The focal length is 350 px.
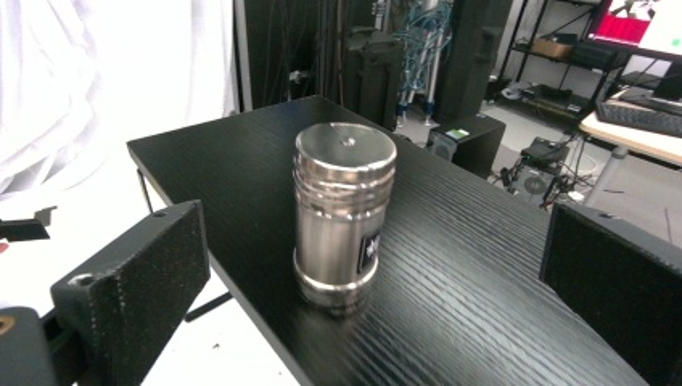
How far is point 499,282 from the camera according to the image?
190mm

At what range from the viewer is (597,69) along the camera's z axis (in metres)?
2.26

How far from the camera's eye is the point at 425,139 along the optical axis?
2325 millimetres

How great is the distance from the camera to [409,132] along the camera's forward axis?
2.38 meters

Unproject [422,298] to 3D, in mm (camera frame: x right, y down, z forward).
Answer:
(42, 54, 178)

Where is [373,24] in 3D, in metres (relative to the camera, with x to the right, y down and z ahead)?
(0.215, -1.083, 2.254)

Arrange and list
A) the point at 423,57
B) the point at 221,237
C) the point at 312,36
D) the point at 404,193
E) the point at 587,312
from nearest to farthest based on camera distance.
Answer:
the point at 587,312 → the point at 221,237 → the point at 404,193 → the point at 312,36 → the point at 423,57

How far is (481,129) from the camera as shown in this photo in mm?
1662

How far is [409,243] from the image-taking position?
0.21m

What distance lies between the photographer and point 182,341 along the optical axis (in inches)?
14.73

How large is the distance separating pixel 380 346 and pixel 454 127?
64.12 inches

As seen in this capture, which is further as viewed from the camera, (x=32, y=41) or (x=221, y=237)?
(x=32, y=41)

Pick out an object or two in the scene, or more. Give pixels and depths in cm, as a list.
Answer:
- canister [343, 214]: 13.5 cm

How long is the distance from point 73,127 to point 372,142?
5.764ft

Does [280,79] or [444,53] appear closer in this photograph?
[280,79]

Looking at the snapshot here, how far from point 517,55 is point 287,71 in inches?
80.54

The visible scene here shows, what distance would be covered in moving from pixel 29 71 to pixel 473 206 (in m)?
1.70

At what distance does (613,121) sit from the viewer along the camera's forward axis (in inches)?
41.17
